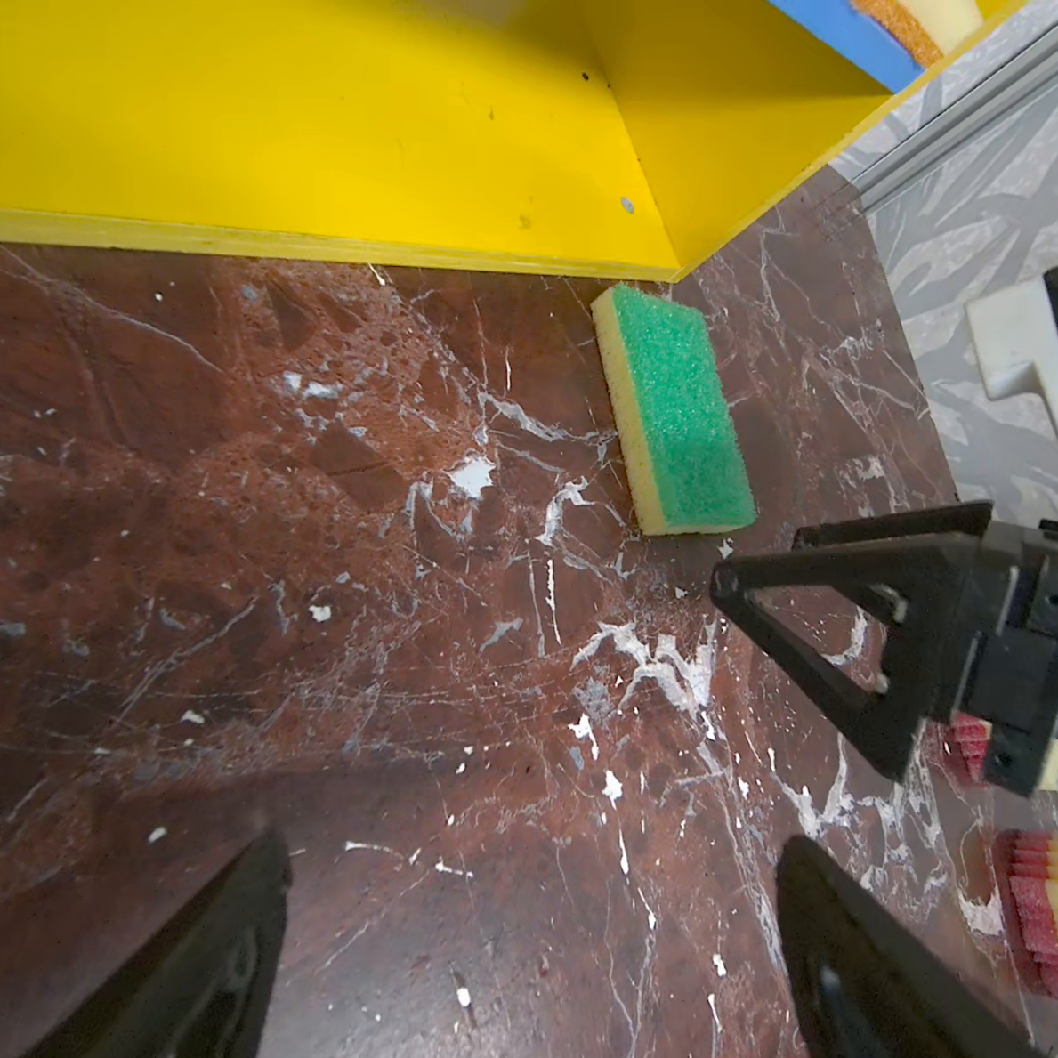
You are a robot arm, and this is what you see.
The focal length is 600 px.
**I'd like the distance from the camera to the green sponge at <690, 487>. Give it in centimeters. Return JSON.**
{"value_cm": 28.6}

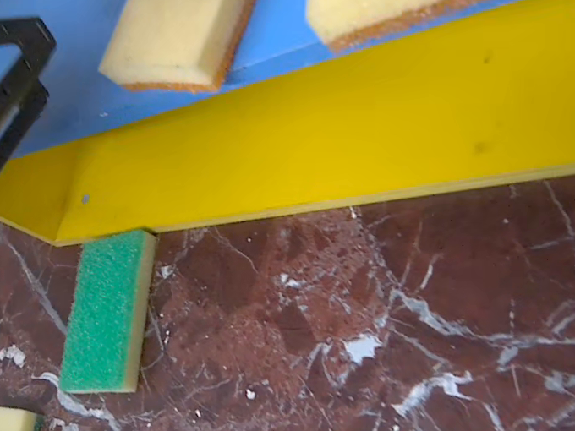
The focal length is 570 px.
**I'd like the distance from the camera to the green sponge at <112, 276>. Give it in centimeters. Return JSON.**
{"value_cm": 45.2}

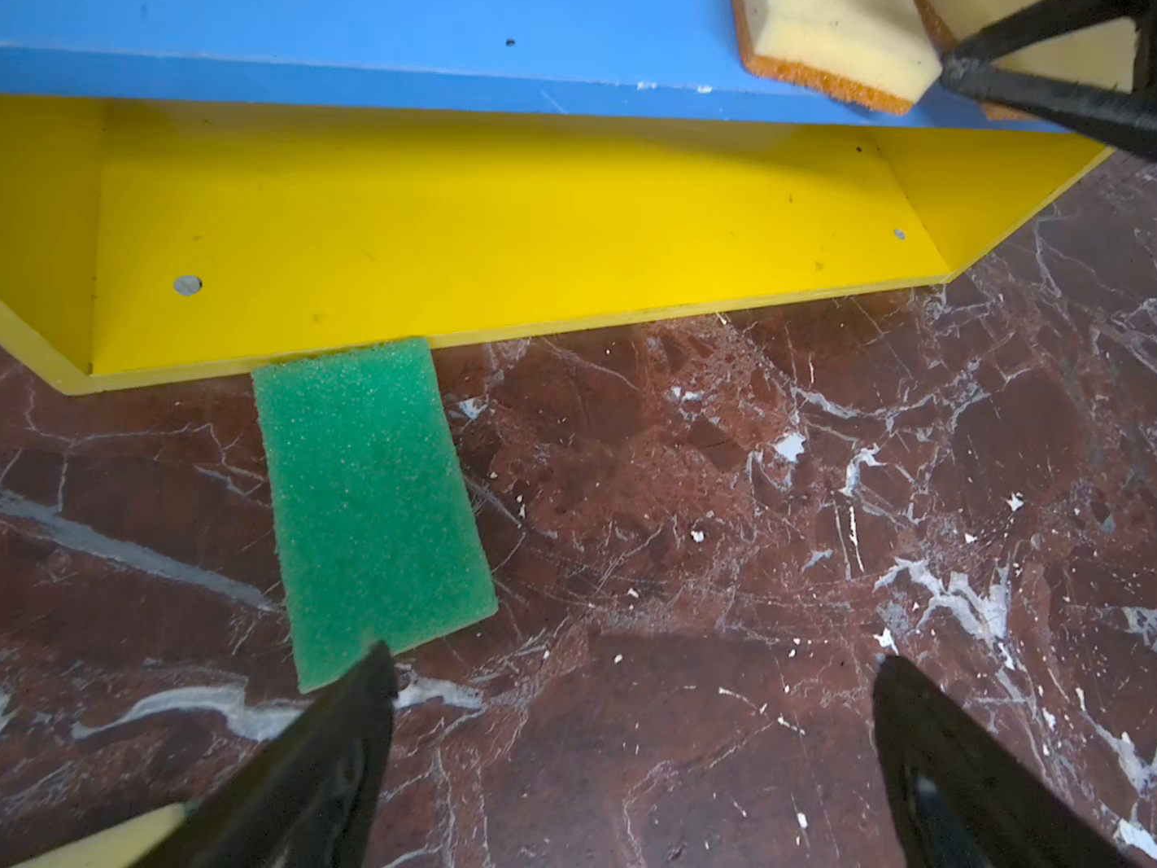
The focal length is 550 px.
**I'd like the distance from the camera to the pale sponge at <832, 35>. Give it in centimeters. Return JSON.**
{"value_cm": 18.5}

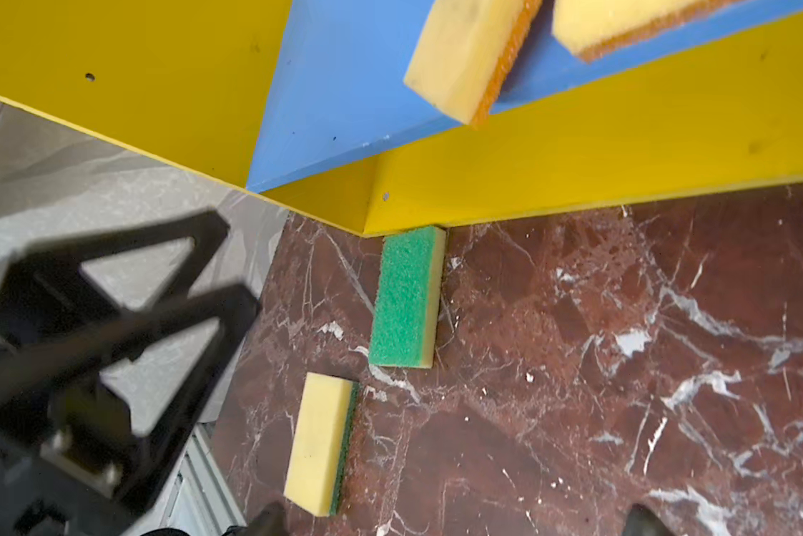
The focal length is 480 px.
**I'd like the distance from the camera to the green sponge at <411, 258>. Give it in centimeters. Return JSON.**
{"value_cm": 44.3}

